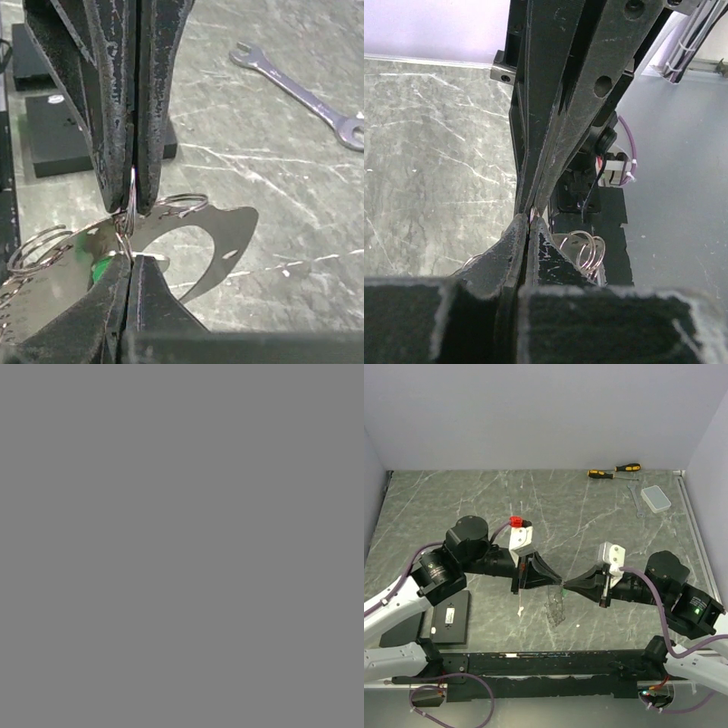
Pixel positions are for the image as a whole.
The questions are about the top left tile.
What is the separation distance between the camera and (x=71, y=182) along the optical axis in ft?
1.72

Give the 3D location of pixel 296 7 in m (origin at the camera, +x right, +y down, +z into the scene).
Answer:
(0.172, -0.265, 0.758)

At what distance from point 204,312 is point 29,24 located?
349 mm

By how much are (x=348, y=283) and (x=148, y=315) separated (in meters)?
0.44

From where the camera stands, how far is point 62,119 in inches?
21.35

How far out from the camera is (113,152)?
0.13 meters

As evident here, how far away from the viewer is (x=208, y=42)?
688 millimetres

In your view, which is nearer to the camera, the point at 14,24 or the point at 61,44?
the point at 61,44

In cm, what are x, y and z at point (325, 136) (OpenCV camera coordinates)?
(17.4, -5.5, 60.6)

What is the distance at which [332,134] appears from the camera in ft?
2.00

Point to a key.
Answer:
(98, 269)

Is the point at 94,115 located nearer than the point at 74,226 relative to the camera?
Yes

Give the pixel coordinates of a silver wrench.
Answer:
[304, 96]

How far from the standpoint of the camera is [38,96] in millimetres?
559

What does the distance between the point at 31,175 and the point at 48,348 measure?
471mm

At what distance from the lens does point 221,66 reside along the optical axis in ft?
2.17

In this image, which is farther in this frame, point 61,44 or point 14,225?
point 14,225

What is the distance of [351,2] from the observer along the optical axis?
78.2 cm

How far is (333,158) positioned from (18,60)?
0.40 metres
